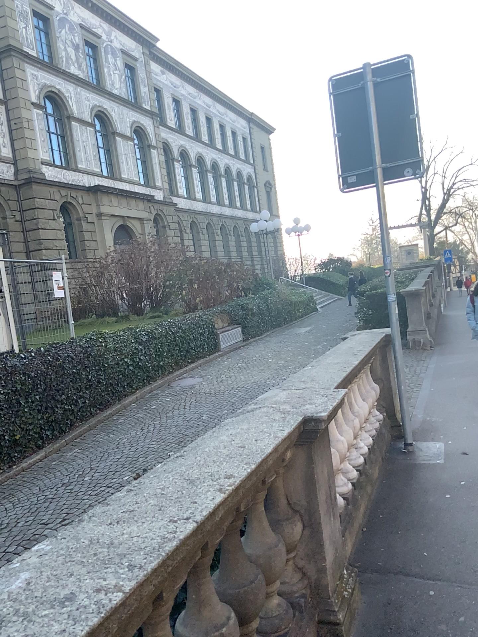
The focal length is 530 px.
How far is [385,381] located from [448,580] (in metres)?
2.30

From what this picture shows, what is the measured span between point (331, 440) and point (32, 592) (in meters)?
1.93

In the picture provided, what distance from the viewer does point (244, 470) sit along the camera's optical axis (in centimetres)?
156

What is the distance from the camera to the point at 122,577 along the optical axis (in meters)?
1.01

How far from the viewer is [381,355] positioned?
478 centimetres

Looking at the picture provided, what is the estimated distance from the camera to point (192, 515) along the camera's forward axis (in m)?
1.26

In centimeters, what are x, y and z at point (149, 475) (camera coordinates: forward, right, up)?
(153, -26, -47)

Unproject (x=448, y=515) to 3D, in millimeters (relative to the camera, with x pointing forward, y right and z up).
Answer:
(3434, 1367, -1324)

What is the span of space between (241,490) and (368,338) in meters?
2.79

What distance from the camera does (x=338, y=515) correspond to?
9.73 ft

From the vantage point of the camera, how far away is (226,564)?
1.77 metres

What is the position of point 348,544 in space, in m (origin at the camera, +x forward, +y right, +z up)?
(2.97, 0.62, -1.31)

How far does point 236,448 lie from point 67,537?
0.71 meters

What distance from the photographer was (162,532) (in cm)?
117

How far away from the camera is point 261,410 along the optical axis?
7.29 ft

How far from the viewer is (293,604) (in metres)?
2.19
